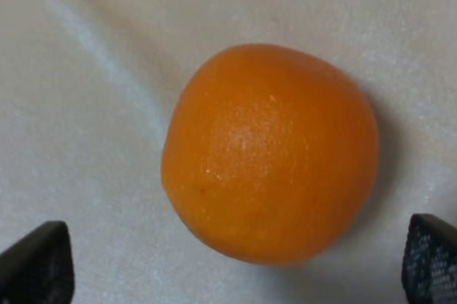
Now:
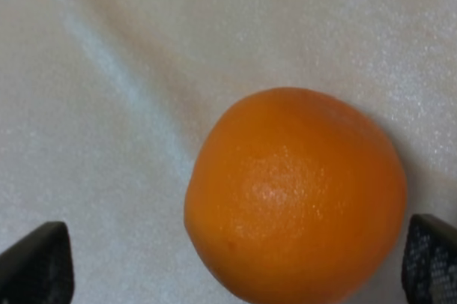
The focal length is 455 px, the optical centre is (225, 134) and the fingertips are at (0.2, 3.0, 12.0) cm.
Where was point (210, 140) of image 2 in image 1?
[184, 95]
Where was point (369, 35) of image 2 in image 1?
out of view
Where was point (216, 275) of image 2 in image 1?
[192, 229]
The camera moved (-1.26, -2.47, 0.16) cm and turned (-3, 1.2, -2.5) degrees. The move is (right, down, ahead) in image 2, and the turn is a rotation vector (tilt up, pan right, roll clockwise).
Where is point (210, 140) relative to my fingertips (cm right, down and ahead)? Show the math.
Same point in image 1: (184, 95)
Lens distortion: small
Without the rotation = (184, 95) rotated by (3, -1.2, 2.5) degrees = (176, 69)
Parallax in y = 69 - 140 = -71 px
Pixels from centre = 69 - 134 = -65 px
Depth = (focal length * move down - pixels from centre * move ahead) / parallax = (455 * (-2.47) - (-65) * 0.16) / (-71) = (-1123.85 - (-10.4)) / (-71) = -1113.45 / (-71) = 15.7 cm
Right of the camera = (x - centre x) * depth / focal length = (210 - 225) * 15.7 / 455 = -0.5 cm
Down from the camera = (y - centre y) * depth / focal length = (140 - 134) * 15.7 / 455 = 0.2 cm
Offset = (right, down, depth) - fingertips = (-0.5, 0.2, 15.7) - (0.2, 3.0, 12.0) = (-0.7, -2.8, 3.7) cm
Is that point where the fingertips would close? no
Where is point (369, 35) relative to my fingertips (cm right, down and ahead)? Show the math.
Same point in image 1: out of view, so can't triangulate
Depth by eye: about 18.6 cm
Right of the camera = (x - centre x) * depth / focal length = (369 - 225) * 18.6 / 455 = 5.9 cm
Down from the camera = (y - centre y) * depth / focal length = (35 - 134) * 18.6 / 455 = -4.0 cm
Offset = (right, down, depth) - fingertips = (5.9, -4.0, 18.6) - (0.2, 3.0, 12.0) = (5.7, -7.0, 6.6) cm
Is that point where the fingertips would close? no
